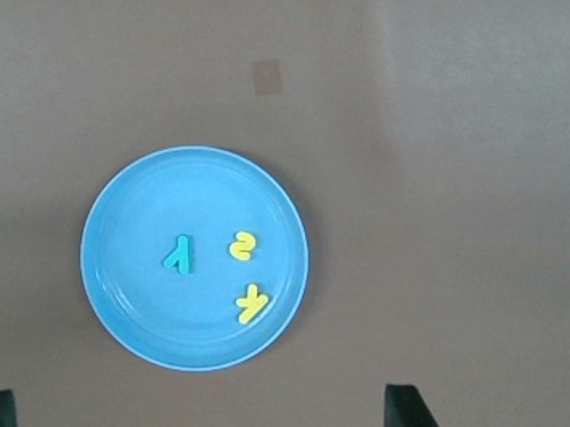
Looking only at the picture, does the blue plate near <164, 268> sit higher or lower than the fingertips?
In the picture, the blue plate near <164, 268> appears higher than the fingertips.
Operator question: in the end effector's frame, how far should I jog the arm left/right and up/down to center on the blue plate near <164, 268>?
Shift 6.1 centimetres to the left and 6.6 centimetres down.
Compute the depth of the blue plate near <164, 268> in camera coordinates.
Roughly 56.0 centimetres from the viewpoint.
